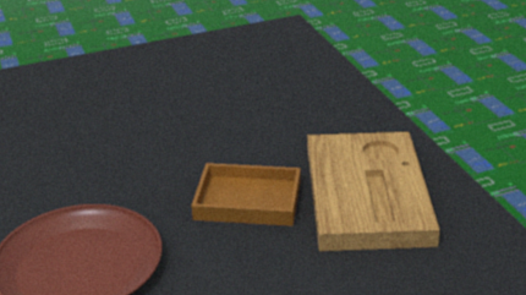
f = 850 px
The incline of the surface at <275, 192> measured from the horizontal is 0°.
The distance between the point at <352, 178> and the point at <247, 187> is 4 inches.
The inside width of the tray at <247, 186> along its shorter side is 3 inches.
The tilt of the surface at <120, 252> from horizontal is 0°.
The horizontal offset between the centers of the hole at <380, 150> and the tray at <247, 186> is 6 inches.
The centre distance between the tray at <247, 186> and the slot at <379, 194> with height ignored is 5 inches.
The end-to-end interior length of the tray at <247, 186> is 4 inches.
